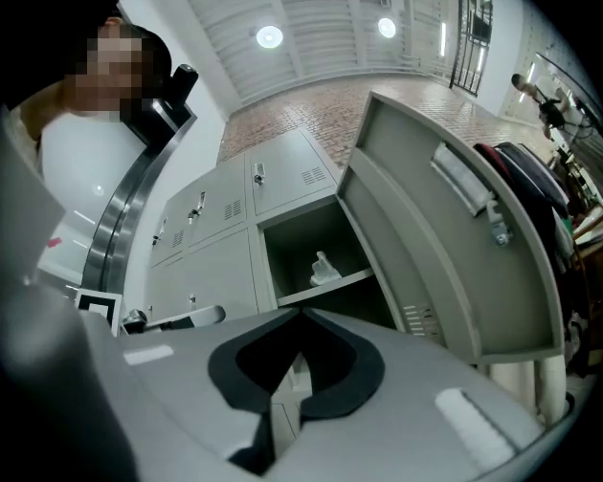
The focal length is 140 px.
Q1. What's the camera's distance to the spot at pixel (225, 113) (meters)? Round it. Return JSON.
A1. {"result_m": 2.30}

Q2. What's the camera's distance to the bag located at (323, 269) (meters)? Round it. Return JSON.
A2. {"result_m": 0.37}

Q3. What's the camera's distance to the spot at pixel (300, 232) (meters)? Round it. Return JSON.
A3. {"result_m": 0.48}

Q4. What's the camera's distance to the spot at pixel (332, 188) (meters)? Round it. Return JSON.
A4. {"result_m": 0.38}

